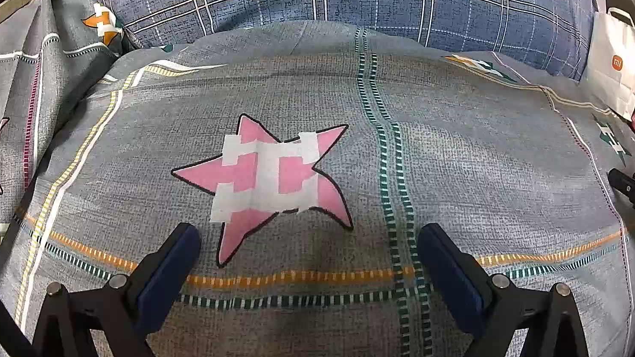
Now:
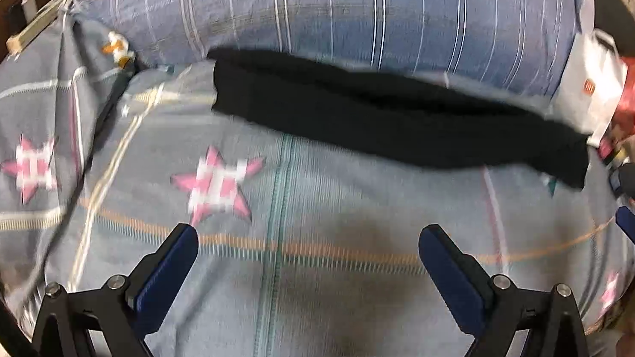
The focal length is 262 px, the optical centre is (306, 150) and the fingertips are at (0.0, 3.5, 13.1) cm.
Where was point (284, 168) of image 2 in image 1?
[384, 137]
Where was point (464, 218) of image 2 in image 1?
[590, 197]
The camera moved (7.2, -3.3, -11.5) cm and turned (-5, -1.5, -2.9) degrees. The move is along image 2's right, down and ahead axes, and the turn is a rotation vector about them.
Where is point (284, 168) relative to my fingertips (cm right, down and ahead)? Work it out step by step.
In image 1: (384, 137)
Lens distortion: small
Corrected for the turn = (384, 137) rotated by (5, 1.5, 2.9) degrees = (393, 118)
Disparity in x = 393 - 284 = 109 px
Pixels from centre = 393 - 306 = 87 px
Depth = (focal length * move right - pixels from centre * move ahead) / disparity = (262 * 7.2 - 87 * (-11.5)) / 109 = (1886.4 - (-1000.5)) / 109 = 2886.9 / 109 = 26.5 cm
Right of the camera = (x - centre x) * depth / focal length = (284 - 306) * 26.5 / 262 = -2.2 cm
Down from the camera = (y - centre y) * depth / focal length = (168 - 150) * 26.5 / 262 = 1.8 cm
From the fingertips = (right, down, depth) - fingertips = (-2.2, 1.8, 26.5) - (0.0, 3.5, 13.1) = (-2.2, -1.7, 13.4) cm
Between the fingers? no
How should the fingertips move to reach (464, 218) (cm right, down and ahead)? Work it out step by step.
In image 1: (590, 197)
Lens distortion: too large to triangulate
Estimated depth ~ 22.9 cm
Right of the camera ~ 16.2 cm
Down from the camera ~ 7.0 cm
From the fingertips = (right, down, depth) - fingertips = (16.2, 7.0, 22.9) - (0.0, 3.5, 13.1) = (16.2, 3.5, 9.8) cm
Between the fingers? no
